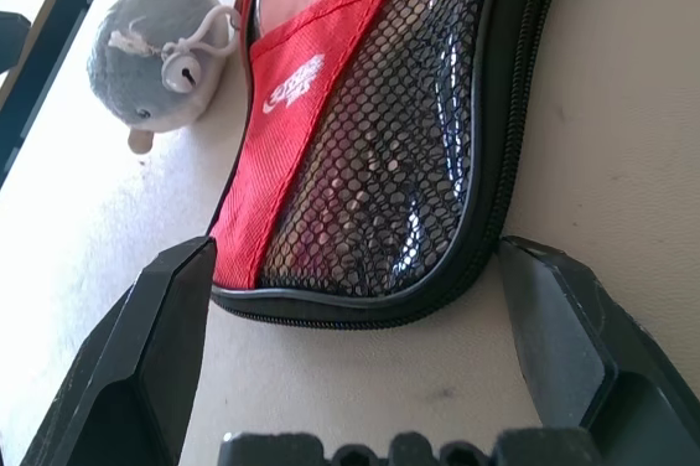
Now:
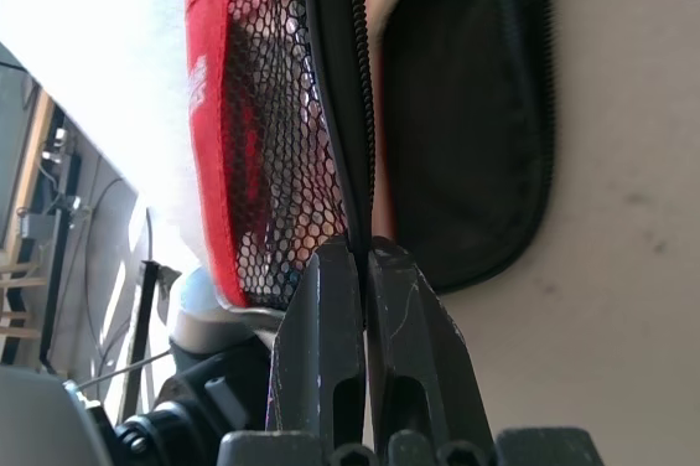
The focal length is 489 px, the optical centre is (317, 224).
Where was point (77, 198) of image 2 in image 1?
hidden
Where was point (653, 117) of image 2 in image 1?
out of view
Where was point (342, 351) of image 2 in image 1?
on the gripper
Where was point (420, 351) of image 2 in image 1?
on the gripper
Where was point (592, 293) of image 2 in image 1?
out of view
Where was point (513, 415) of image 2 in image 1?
out of view
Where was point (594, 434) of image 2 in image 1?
out of view
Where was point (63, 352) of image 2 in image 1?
out of view
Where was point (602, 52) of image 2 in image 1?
out of view
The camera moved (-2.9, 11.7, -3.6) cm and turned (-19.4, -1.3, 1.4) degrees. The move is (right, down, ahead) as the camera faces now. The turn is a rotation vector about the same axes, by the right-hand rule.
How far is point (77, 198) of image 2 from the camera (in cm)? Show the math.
In image 1: hidden, so can't triangulate
Depth by eye ≈ 245.2 cm
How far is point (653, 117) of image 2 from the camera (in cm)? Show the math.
In image 1: out of view, so can't triangulate
Depth by eye ≈ 12.8 cm
